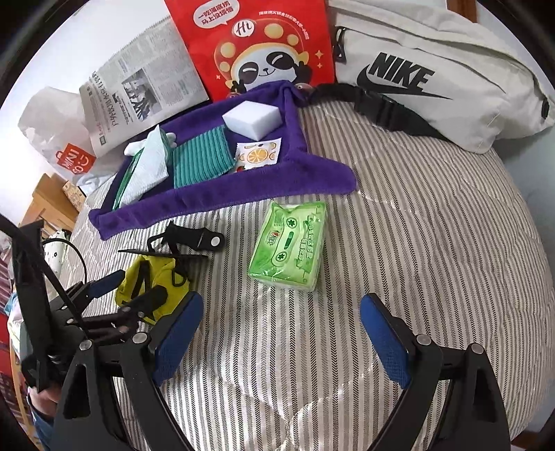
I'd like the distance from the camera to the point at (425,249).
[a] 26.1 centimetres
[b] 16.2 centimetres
[b]
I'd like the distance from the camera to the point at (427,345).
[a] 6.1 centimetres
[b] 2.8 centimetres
[a]
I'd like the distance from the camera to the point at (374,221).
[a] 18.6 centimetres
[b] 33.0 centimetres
[a]
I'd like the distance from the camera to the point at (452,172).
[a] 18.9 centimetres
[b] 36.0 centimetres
[a]
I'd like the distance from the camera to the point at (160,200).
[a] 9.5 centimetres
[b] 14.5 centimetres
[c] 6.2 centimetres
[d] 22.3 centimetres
[d]
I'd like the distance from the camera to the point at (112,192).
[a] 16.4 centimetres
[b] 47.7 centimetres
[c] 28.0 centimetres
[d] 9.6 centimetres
[c]
